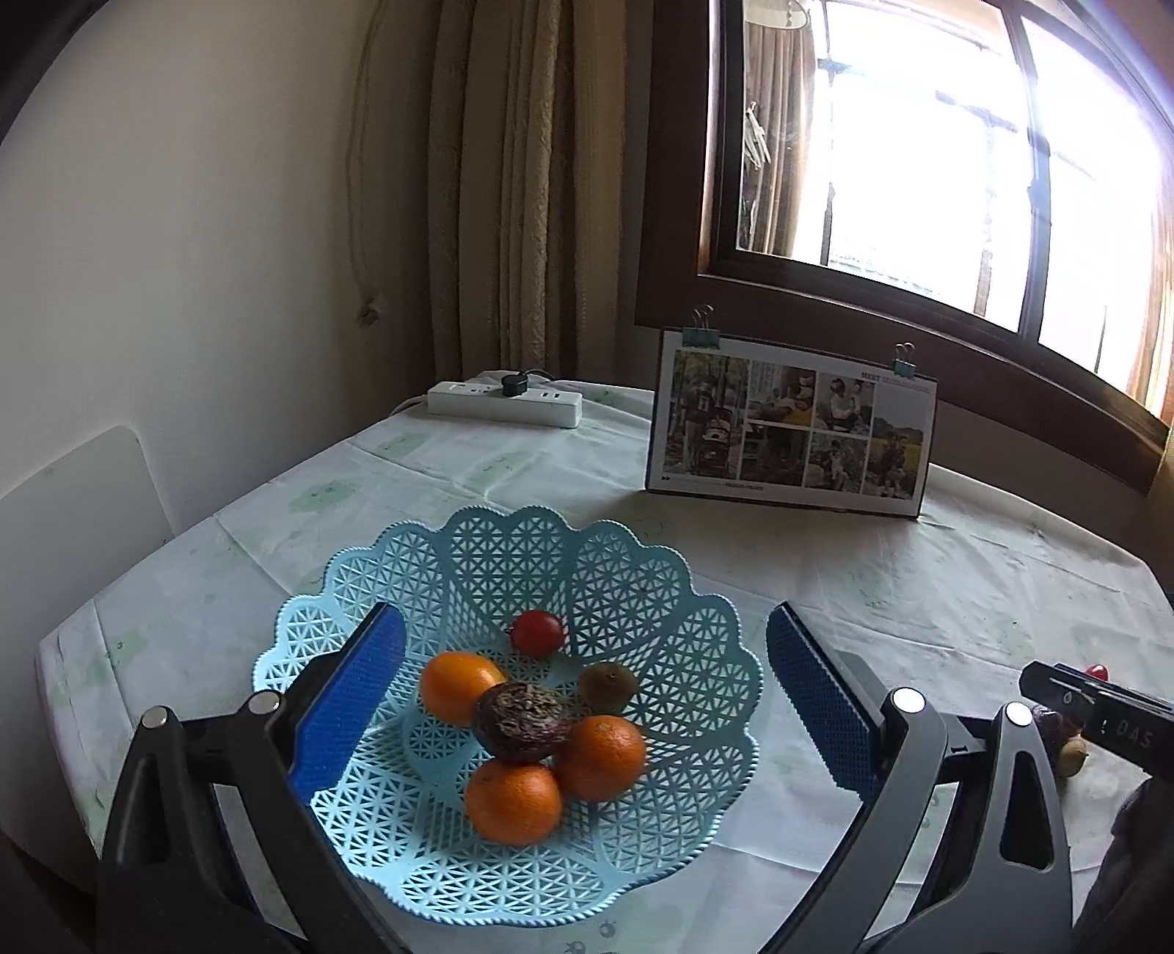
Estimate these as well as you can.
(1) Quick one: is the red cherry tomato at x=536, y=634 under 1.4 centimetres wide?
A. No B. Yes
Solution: A.
